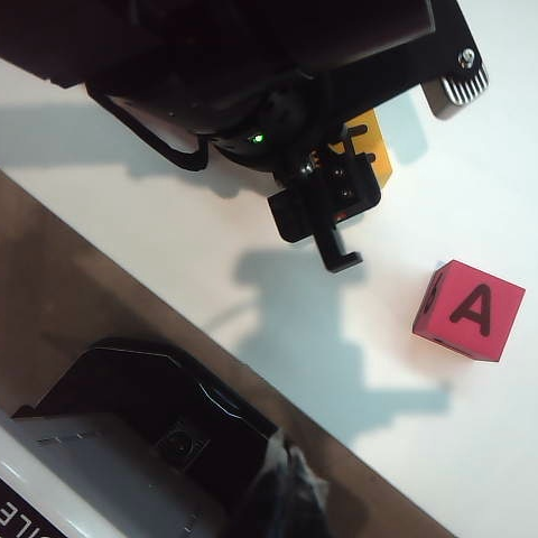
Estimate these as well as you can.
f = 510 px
end effector tip to the pink-red block @ column 469, row 311 distance (meters): 0.25
